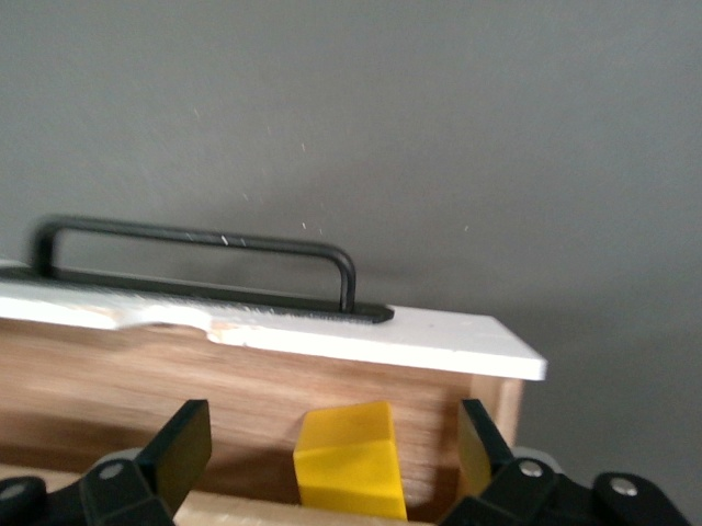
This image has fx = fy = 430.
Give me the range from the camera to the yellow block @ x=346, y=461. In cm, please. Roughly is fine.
20 centimeters.
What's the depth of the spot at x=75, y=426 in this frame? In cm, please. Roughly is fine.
25 centimeters.
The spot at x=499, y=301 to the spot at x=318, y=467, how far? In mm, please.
220 millimeters.
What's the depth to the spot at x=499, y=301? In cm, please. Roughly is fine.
36 centimeters.
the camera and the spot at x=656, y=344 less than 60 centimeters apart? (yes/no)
Yes.
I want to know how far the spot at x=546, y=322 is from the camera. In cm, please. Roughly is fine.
36 centimeters.
